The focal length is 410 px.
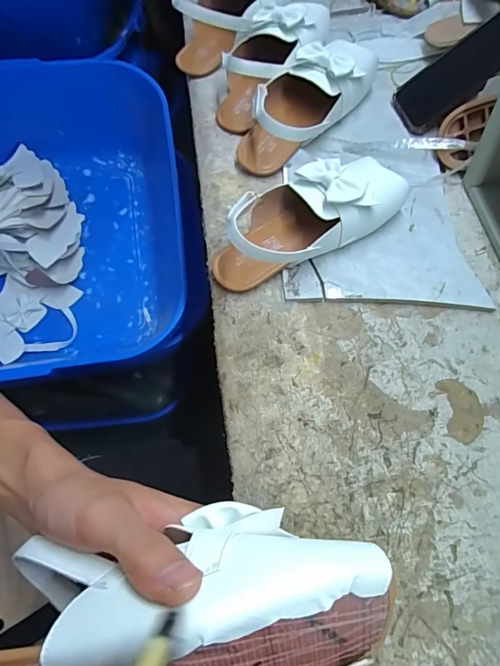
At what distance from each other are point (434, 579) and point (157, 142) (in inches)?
36.10

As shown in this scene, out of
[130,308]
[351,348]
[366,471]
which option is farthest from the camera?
[130,308]

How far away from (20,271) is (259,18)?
62.6cm

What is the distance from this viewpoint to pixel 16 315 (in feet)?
2.780

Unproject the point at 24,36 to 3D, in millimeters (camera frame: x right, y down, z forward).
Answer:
(-401, -532, 852)

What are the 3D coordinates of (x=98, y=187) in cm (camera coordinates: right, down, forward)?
(-31.4, -30.2, 94.3)

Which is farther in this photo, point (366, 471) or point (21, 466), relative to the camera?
point (366, 471)

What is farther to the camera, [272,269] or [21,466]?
[272,269]

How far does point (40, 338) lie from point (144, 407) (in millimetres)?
246

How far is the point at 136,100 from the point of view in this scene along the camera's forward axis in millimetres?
866

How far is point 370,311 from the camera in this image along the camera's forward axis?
0.402 meters

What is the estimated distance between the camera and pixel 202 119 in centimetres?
55.0

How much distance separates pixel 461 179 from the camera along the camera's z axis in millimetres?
466

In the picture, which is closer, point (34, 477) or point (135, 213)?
point (34, 477)

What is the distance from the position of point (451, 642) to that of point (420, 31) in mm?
692

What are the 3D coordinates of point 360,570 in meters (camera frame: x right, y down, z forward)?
(0.049, 0.105, 0.167)

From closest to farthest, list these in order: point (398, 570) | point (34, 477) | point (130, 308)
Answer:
1. point (34, 477)
2. point (398, 570)
3. point (130, 308)

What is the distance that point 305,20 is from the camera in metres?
0.518

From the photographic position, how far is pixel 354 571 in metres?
0.167

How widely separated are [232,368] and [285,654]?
0.802ft

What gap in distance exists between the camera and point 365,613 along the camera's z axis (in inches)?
6.79

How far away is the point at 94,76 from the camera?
33.39 inches

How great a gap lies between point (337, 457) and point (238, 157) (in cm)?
35.5
